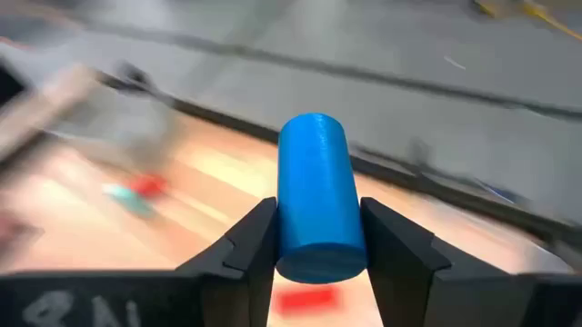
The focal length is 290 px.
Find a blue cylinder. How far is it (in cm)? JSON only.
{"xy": [322, 245], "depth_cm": 8.3}
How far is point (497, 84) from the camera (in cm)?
169.0
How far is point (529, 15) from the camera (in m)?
2.014
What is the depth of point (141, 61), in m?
2.452
